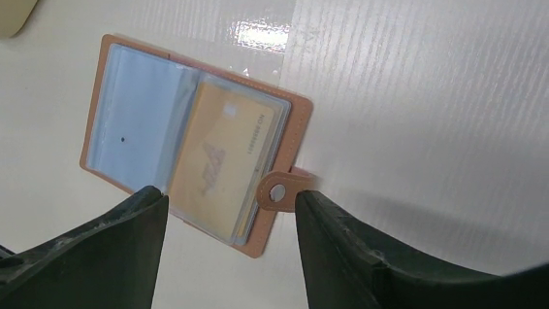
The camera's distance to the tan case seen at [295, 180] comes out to twenty centimetres.
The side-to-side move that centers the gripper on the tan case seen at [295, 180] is three centimetres to the right.
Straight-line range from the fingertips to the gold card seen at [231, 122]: nine centimetres.
